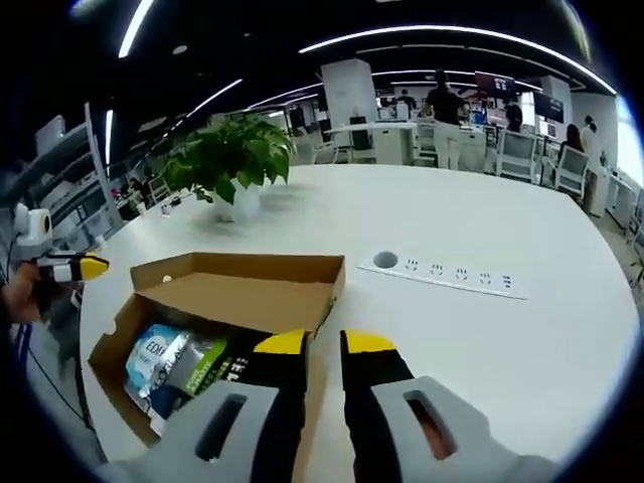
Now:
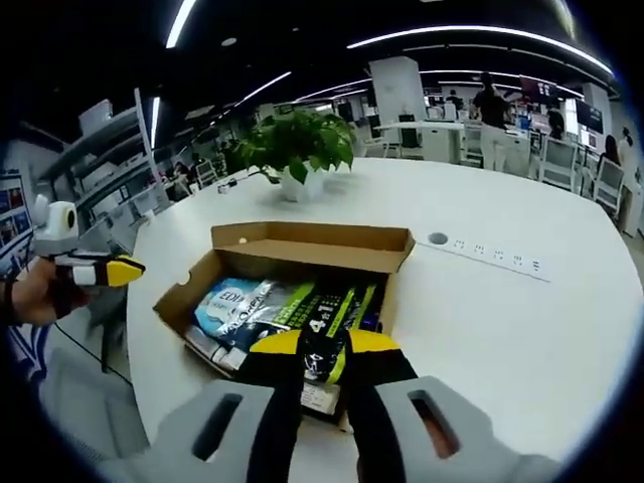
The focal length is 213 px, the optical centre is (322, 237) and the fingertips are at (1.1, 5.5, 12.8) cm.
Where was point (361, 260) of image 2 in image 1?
[289, 298]
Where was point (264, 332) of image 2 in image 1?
[178, 399]
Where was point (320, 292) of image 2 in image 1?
[232, 353]
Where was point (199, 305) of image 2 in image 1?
[129, 356]
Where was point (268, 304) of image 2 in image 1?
[183, 363]
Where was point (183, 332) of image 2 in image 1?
[121, 385]
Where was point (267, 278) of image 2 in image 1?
[185, 327]
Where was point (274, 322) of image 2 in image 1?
[186, 387]
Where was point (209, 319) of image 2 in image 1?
[137, 374]
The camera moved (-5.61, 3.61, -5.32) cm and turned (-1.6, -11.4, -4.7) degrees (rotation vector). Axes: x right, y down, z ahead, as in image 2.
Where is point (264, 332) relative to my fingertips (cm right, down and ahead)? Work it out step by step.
Match in image 1: (178, 399)
Lens distortion: too large to triangulate
Depth ≈ 19.3 cm
Right of the camera ≈ -5.9 cm
Down from the camera ≈ 9.5 cm
Offset = (right, down, depth) - fingertips = (-5.9, 9.5, 19.3) - (1.1, 5.5, 12.8) = (-7.0, 4.0, 6.5) cm
Is that point where the fingertips would close? no
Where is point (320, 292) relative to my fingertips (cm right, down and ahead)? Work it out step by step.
Match in image 1: (232, 353)
Lens distortion: too large to triangulate
Depth ≈ 23.5 cm
Right of the camera ≈ -0.3 cm
Down from the camera ≈ 6.2 cm
Offset = (right, down, depth) - fingertips = (-0.3, 6.2, 23.5) - (1.1, 5.5, 12.8) = (-1.4, 0.7, 10.7) cm
Is that point where the fingertips would close? no
